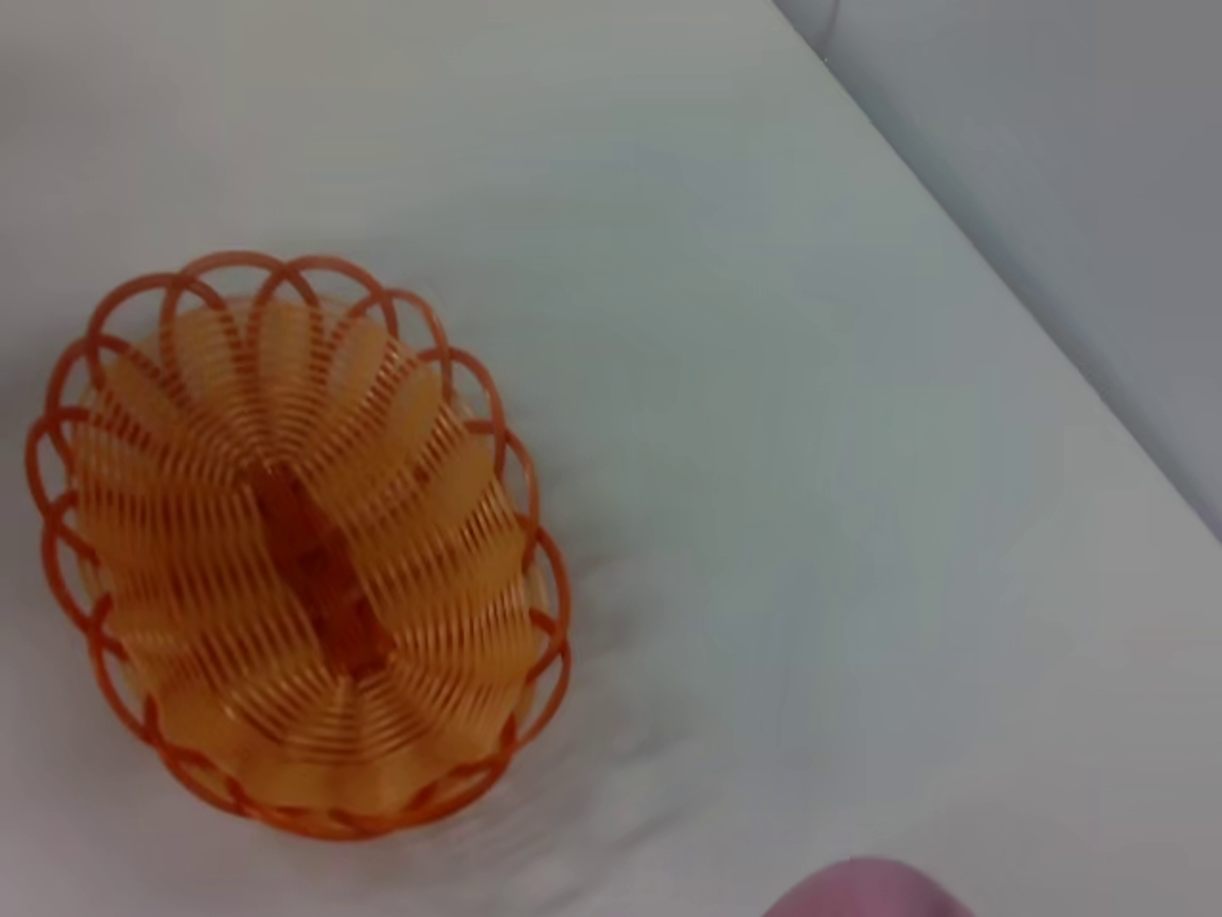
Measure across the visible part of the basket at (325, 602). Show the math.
Real size ≈ 13.6 cm
Opposite edges: (72, 617), (531, 472)
Size in the image = √((531 - 72)² + (617 - 472)²) = 481 px
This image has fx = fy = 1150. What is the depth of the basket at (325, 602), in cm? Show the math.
Depth = focal length · real size / size in the image = 1150 · 13.6 / 481 = 32.5 cm
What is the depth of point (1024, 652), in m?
0.361
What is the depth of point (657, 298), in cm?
41.5
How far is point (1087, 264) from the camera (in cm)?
40.9
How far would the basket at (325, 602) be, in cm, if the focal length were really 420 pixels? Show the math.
Depth = focal length · real size / size in the image = 420 · 13.6 / 481 = 11.9 cm
